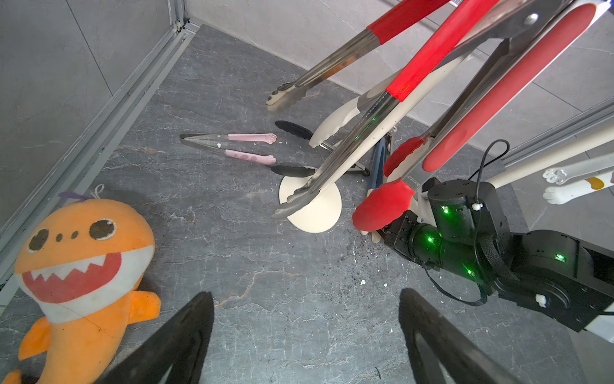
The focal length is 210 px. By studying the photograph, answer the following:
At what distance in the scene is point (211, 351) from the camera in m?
0.29

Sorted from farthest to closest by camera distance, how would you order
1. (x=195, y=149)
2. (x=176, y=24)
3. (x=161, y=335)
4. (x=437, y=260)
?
1. (x=176, y=24)
2. (x=195, y=149)
3. (x=437, y=260)
4. (x=161, y=335)

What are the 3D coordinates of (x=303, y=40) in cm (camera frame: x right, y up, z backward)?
(-0.8, 37.4, -59.8)

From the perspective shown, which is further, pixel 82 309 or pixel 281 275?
pixel 281 275

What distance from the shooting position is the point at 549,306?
0.21 metres

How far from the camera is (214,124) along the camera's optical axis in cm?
44.6

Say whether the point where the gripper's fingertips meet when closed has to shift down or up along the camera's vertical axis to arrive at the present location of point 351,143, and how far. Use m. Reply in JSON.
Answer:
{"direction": "up", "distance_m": 0.084}

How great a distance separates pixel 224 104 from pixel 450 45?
442 mm

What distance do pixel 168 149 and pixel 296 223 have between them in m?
0.27

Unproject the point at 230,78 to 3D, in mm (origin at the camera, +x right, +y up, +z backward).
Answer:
(-182, 236, -515)

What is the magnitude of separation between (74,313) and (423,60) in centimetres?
38.1

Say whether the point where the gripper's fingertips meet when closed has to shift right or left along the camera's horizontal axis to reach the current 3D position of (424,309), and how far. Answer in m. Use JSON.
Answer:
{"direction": "right", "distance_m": 0.043}

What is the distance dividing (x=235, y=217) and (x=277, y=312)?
16.4 centimetres

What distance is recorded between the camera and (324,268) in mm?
398

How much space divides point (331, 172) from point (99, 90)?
1.621 feet

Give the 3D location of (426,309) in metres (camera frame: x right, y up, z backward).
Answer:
(0.044, -0.043, -0.078)

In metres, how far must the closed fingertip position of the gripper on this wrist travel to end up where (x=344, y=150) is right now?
0.13

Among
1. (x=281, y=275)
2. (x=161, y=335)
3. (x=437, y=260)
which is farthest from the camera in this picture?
(x=281, y=275)

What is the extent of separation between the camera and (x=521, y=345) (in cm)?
47.6

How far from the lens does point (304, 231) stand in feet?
1.36

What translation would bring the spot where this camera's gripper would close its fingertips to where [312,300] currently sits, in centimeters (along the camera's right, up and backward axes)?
(1.0, -13.6, -27.2)

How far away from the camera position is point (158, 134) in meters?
0.40

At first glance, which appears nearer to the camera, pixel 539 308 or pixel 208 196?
pixel 539 308

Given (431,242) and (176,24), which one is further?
(176,24)

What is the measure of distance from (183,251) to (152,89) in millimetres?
323

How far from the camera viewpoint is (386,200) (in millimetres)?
205

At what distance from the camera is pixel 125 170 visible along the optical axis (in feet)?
1.16
